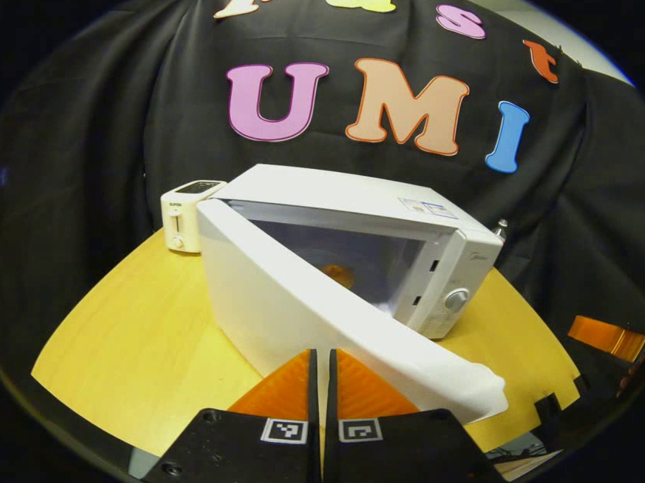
- camera-to-surface at (151, 379) distance: 23.5 cm
- the surface at (283, 122) depth: 64.0 cm
- measured depth of the surface at (297, 195): 31.8 cm
